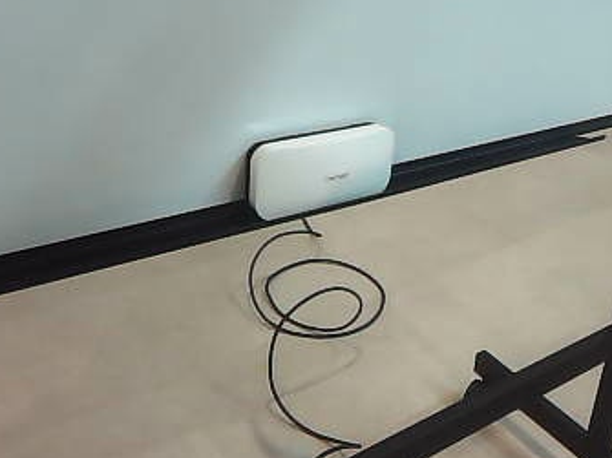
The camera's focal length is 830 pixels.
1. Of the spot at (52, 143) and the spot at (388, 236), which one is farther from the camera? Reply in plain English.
The spot at (388, 236) is the farther one.
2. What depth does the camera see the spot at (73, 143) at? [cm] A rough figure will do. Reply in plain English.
That's 57 cm.
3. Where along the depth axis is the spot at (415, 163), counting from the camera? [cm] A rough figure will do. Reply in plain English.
74 cm or so.
